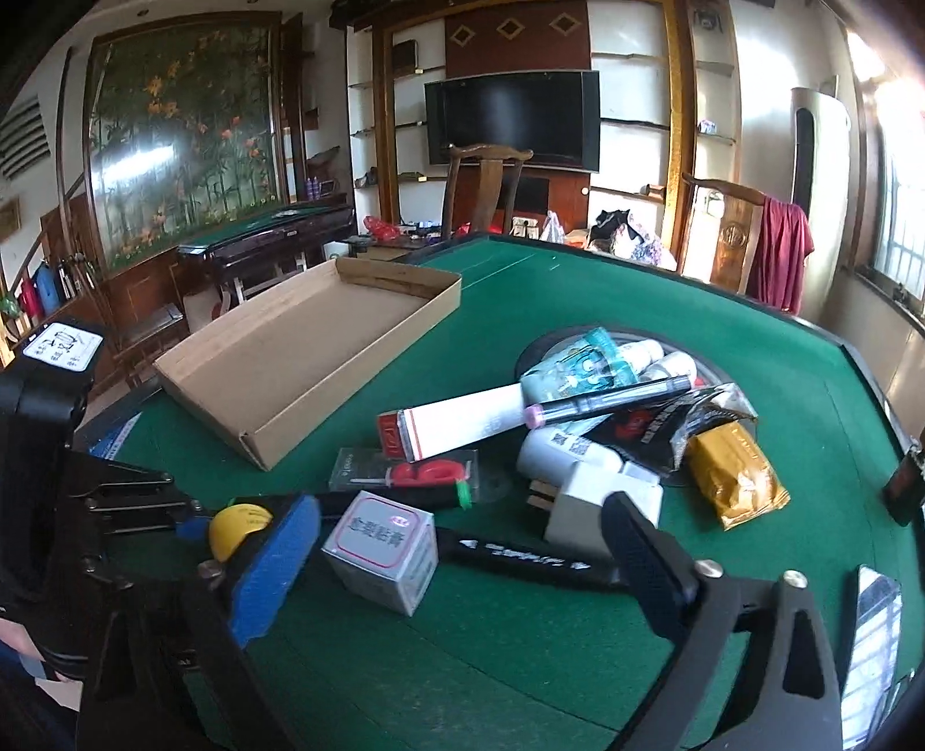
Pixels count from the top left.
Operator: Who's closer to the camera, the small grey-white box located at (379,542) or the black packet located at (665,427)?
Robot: The small grey-white box.
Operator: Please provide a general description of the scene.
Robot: The photo shows an indoor room viewed over a green-topped table, with dark gripper jaws in the foreground. An assortment of small packages, bottles and pens lies on the table near an open cardboard tray. Wooden chairs, shelving and a wall-mounted television are visible in the background.
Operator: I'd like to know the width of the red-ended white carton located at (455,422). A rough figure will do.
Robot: 1 inch.
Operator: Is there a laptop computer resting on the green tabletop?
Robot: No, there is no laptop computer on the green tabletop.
